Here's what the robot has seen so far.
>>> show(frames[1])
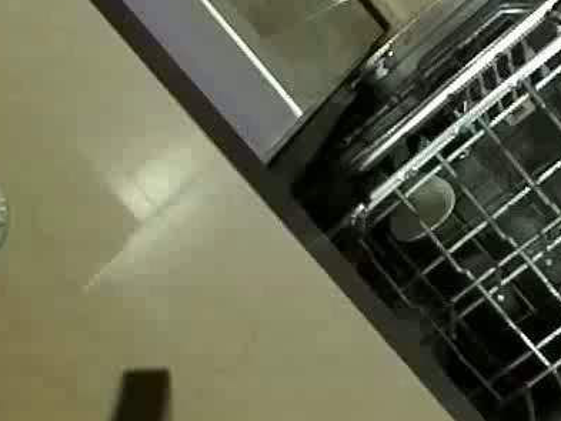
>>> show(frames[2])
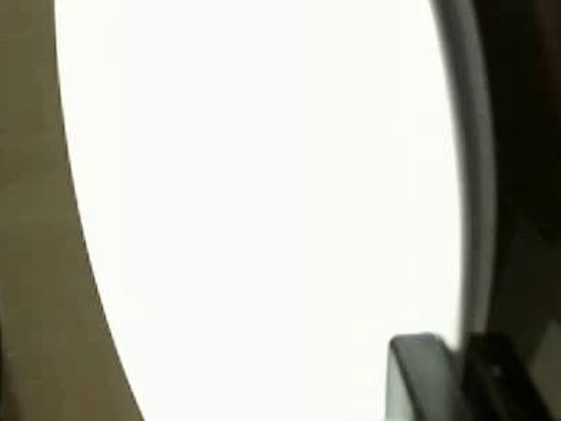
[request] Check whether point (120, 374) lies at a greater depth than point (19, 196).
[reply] no
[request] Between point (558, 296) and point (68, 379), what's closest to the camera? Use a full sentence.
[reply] Between point (558, 296) and point (68, 379), the one more in the foreground is point (558, 296).
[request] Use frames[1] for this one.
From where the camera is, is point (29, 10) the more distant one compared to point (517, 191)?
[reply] no
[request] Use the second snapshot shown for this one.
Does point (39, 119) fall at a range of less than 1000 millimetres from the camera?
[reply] yes
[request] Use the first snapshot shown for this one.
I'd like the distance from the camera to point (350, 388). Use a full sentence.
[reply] The image puts point (350, 388) at a depth of 504 millimetres.
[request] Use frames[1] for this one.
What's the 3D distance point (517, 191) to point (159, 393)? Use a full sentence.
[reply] The Euclidean distance from point (517, 191) to point (159, 393) measures 691 millimetres.
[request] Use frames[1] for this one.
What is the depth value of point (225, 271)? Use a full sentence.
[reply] Point (225, 271) lies at roughly 502 millimetres from the camera.
